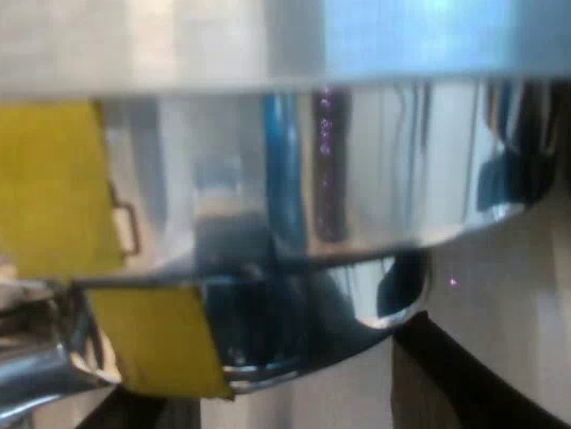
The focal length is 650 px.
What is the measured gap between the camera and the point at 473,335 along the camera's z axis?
6.47 inches

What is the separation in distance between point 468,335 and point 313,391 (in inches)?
1.66

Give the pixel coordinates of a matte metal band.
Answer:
[252,22]

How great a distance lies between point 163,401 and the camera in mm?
95

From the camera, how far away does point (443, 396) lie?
0.090 meters

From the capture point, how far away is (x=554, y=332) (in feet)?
0.532

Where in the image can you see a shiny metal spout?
(9,358)

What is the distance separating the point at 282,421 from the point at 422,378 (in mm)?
83

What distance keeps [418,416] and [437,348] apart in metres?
0.013

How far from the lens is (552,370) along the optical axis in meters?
0.165

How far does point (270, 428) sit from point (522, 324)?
7.1cm

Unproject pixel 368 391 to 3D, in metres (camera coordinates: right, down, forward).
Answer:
(0.021, 0.045, 0.167)

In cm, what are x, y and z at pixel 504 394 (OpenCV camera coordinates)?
(2.8, 2.3, 8.3)

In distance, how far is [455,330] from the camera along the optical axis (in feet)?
0.540

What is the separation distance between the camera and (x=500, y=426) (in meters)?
0.079

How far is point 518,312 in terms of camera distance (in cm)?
16.2
